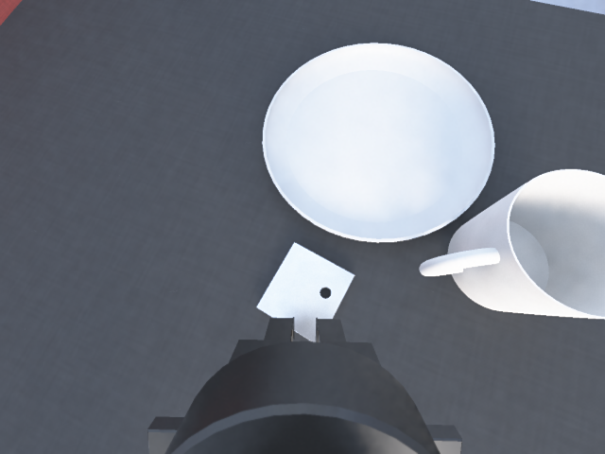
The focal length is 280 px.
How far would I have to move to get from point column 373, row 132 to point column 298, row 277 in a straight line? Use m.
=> 0.157 m
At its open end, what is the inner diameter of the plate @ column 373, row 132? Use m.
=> 0.204 m
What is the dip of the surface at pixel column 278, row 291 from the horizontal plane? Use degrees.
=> 0°
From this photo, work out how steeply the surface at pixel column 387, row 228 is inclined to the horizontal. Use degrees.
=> 18°
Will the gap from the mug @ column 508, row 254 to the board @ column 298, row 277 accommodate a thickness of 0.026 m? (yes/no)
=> yes
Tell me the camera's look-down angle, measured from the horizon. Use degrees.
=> 73°
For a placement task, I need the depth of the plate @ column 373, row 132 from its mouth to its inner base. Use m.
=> 0.013 m
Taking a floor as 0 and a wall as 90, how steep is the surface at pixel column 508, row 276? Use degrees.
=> 89°
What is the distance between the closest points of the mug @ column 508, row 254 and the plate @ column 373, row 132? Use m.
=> 0.008 m
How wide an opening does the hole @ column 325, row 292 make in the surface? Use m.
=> 0.010 m
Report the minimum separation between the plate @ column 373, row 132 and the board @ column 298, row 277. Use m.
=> 0.021 m
